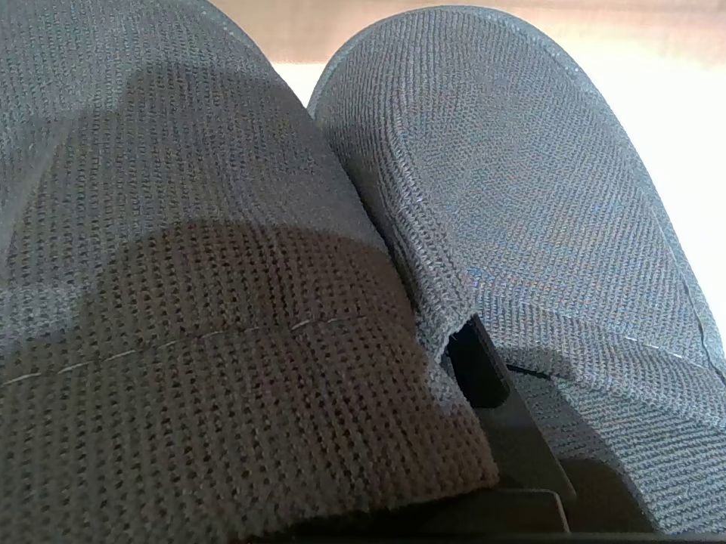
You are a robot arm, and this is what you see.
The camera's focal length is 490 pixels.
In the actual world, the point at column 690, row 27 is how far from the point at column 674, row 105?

About 0.079 m apart.

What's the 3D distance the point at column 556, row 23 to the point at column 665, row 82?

Around 0.138 m.

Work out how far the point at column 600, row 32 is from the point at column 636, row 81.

I'd say 0.066 m.

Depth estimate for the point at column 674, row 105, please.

Close to 0.521 m.

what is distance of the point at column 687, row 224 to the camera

The depth is 0.541 m.

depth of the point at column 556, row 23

Estimated at 0.499 m.

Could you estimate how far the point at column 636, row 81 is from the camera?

Approximately 0.516 m.

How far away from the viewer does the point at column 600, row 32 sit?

It's 0.508 m away.

